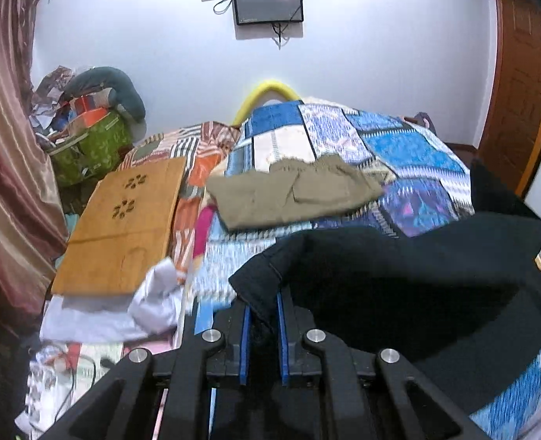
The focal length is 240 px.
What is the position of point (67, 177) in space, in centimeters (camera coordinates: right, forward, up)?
(-125.9, 108.2, 28.3)

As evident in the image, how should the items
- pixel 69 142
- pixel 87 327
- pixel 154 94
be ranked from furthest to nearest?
pixel 154 94
pixel 69 142
pixel 87 327

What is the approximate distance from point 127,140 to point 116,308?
1.320 m

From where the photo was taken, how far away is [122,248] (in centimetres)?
46.3

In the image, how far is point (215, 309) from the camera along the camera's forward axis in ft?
0.875

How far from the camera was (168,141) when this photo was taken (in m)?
0.916

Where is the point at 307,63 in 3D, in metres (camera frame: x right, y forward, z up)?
(0.241, 1.300, 1.007)

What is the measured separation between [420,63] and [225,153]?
165.0cm

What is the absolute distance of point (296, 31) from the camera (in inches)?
44.92

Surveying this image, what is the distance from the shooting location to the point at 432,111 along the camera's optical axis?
1.540 meters

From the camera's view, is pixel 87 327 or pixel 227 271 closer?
pixel 227 271

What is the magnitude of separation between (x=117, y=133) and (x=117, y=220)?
1.038 m

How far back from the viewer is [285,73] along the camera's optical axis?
1337 mm

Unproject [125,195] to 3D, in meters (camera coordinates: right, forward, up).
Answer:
(-0.424, 0.608, 0.075)

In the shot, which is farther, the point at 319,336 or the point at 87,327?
the point at 87,327

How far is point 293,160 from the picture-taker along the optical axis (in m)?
0.544

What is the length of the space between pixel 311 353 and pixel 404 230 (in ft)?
1.170

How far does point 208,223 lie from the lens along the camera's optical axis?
17.91 inches

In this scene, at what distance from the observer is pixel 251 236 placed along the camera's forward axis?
41.9cm

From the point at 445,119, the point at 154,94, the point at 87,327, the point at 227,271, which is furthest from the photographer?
the point at 445,119

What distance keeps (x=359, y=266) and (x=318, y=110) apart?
749mm

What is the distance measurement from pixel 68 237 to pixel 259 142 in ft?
4.382

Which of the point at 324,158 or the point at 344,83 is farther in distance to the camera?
the point at 344,83
